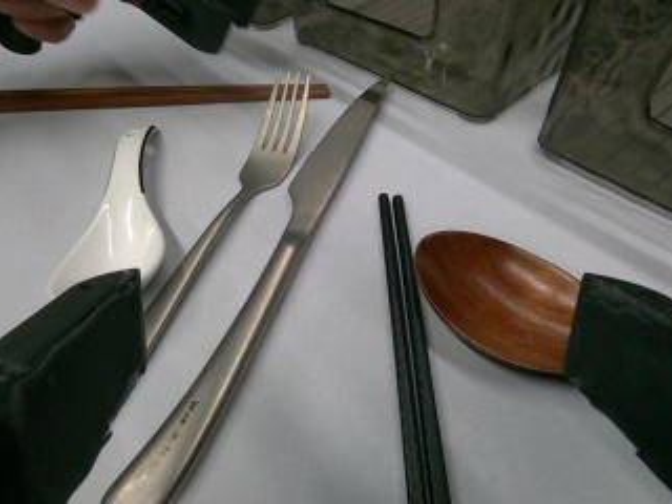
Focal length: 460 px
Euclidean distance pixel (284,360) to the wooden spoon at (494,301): 0.072 meters
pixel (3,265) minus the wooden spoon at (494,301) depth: 0.035 meters
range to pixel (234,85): 0.262 meters
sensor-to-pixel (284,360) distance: 0.151 meters
